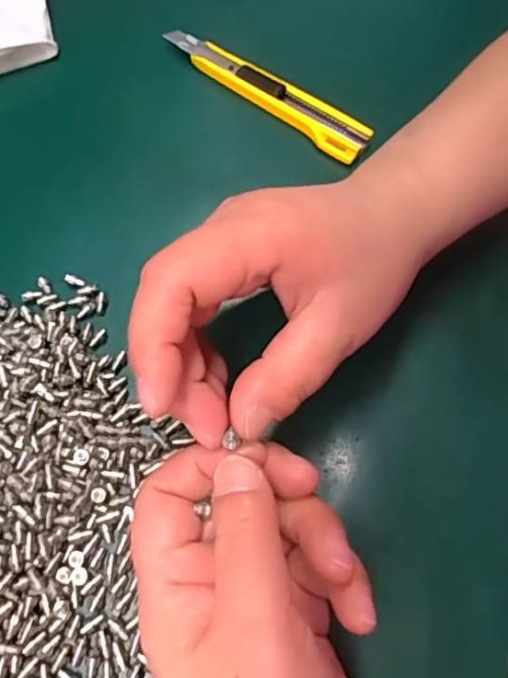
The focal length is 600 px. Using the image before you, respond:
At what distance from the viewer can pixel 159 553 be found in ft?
0.66

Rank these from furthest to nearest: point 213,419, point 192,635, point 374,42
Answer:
point 374,42 → point 213,419 → point 192,635

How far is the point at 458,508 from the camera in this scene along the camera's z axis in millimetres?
255

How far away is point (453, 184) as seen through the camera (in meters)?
0.24

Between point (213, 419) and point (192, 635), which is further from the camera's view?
point (213, 419)

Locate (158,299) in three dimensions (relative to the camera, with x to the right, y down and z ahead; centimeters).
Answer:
(-3.0, -1.3, 17.9)

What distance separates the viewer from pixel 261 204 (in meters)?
0.20

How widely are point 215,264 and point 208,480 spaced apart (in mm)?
77

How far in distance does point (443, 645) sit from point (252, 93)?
26.9cm

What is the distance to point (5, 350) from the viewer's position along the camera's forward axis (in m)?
0.26

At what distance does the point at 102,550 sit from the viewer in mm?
244

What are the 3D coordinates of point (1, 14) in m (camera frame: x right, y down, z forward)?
(-0.155, -0.199, 0.333)

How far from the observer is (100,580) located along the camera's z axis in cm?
24.1

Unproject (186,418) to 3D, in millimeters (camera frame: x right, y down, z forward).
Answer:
(-24, 25, 204)

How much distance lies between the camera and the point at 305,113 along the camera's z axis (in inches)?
12.49

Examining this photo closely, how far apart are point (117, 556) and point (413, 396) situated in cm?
14.0

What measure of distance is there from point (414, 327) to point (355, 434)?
0.06m

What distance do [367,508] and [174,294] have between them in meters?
0.13

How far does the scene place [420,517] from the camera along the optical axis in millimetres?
253

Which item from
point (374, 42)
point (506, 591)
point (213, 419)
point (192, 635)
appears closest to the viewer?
point (192, 635)

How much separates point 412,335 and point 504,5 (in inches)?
11.31

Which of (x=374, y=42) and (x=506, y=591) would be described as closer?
(x=506, y=591)

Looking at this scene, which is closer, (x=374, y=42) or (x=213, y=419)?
(x=213, y=419)
